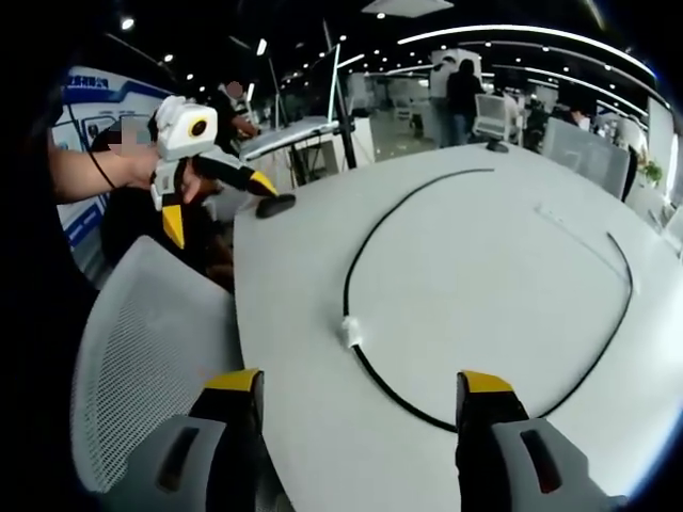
The camera's distance to the surface at (334,399) comes out to 18.3 centimeters.
The surface at (477,178) sits 48.5 centimeters from the camera.
The surface at (394,303) and the surface at (270,240) differ in depth, and the closer of them is the surface at (394,303).
Of the surface at (379,216) and the surface at (506,250), nearest the camera position is the surface at (506,250).
